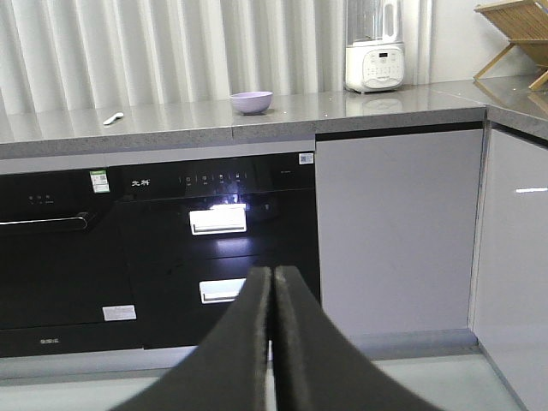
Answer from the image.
The depth of the point at column 343, row 128 is 1.17 m.
The point at column 377, row 320 has a depth from the camera of 1.40 m.
The actual distance between the point at column 39, row 198 and the point at column 341, row 304 is close to 0.97 m.
Measured from the camera, the point at column 96, row 280 is 1.33 m away.
The photo places the point at column 226, row 139 at a depth of 1.18 m.
In camera coordinates, the point at column 242, row 166 has a depth of 1.22 m.
